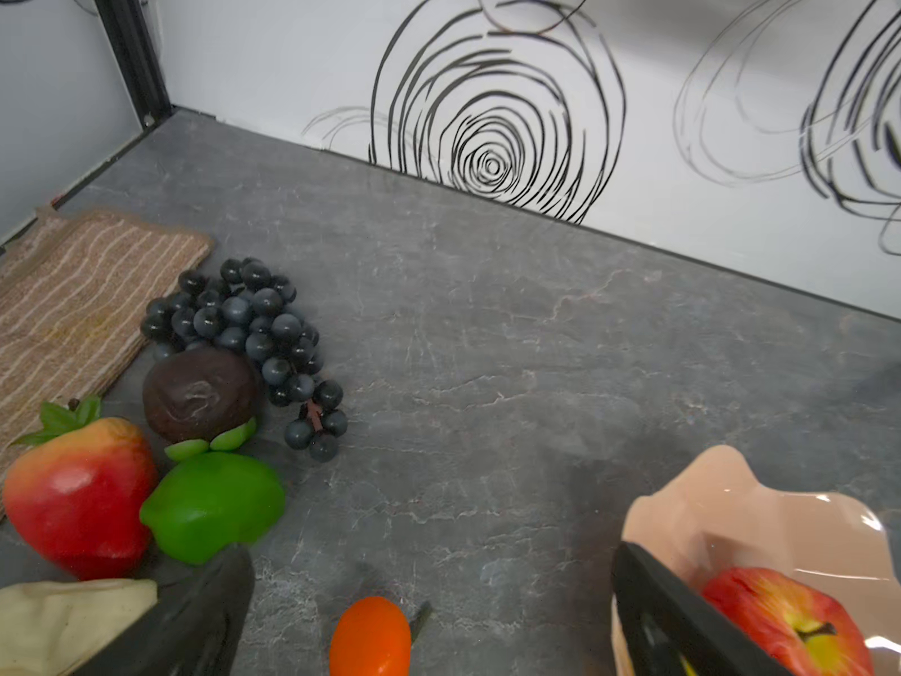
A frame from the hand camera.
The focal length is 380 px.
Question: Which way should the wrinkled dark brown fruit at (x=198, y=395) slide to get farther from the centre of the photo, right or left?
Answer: Left.

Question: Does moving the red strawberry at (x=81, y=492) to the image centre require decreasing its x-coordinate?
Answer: No.

